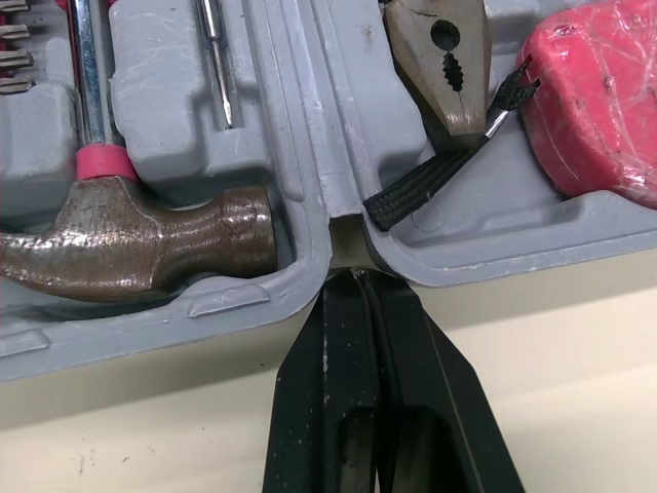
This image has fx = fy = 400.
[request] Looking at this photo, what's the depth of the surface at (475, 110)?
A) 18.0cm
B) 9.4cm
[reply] B)
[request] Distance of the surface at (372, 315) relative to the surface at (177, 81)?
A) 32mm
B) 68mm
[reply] B)
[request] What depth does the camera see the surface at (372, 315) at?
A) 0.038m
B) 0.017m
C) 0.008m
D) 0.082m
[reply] D)
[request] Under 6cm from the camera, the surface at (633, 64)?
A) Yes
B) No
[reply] B)
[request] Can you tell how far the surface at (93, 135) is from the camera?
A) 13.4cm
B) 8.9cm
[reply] B)
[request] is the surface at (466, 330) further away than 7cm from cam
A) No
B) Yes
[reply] B)
